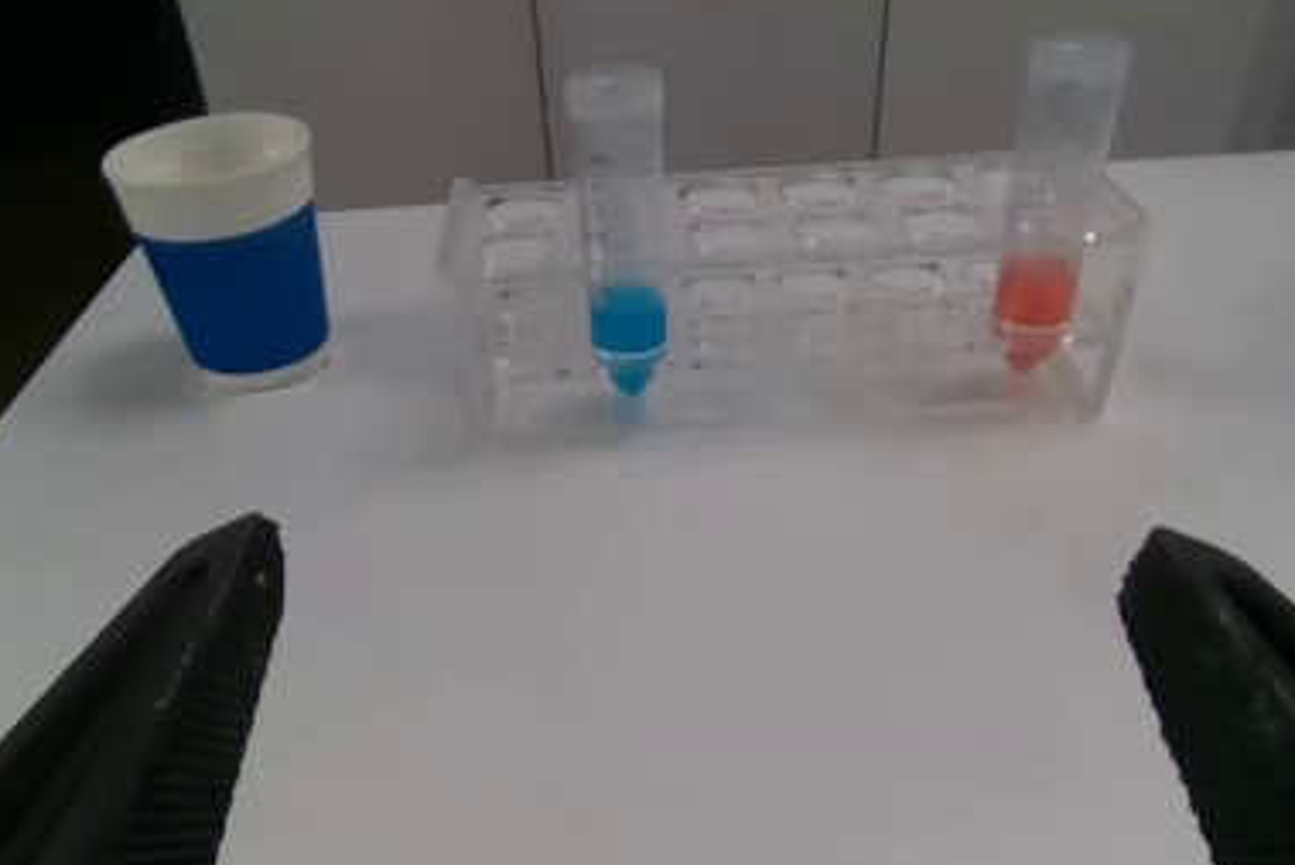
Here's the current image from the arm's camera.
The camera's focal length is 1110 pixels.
Give your best guess for how wide the cup at (244, 312) is.
~0.064 m
Tell me the actual length of the cup at (244, 312).
~0.106 m
the depth at the cup at (244, 312)?
~0.435 m
